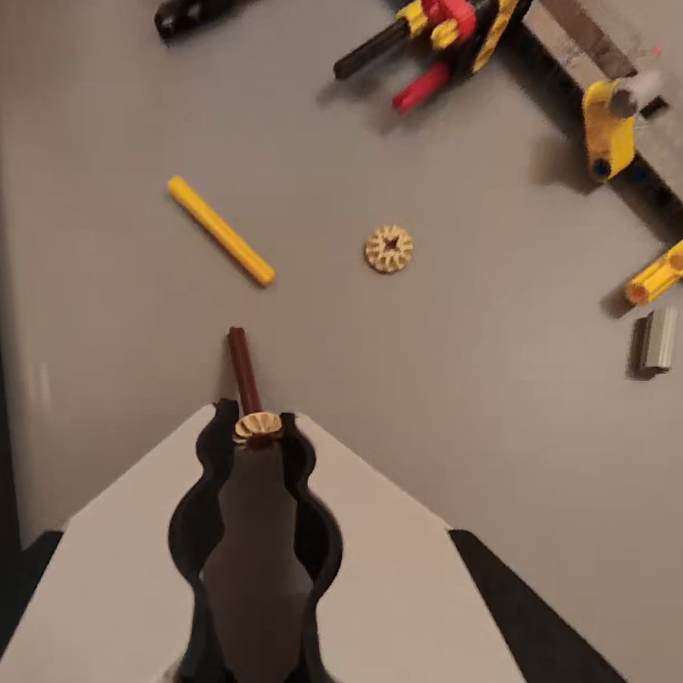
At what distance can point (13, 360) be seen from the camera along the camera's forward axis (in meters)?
0.15

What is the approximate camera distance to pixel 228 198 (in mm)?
174

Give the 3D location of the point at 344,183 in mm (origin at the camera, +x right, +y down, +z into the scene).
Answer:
(-2, -41, 179)

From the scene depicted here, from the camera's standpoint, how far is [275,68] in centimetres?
18.8

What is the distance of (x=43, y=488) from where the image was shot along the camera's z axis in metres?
0.14

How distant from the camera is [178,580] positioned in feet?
0.25

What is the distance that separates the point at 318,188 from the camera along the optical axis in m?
0.18

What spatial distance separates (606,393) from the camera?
0.17 metres

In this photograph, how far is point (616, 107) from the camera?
6.70 inches

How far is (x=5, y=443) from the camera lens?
5.53 inches

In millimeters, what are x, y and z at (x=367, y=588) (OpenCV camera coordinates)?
(4, 36, 79)
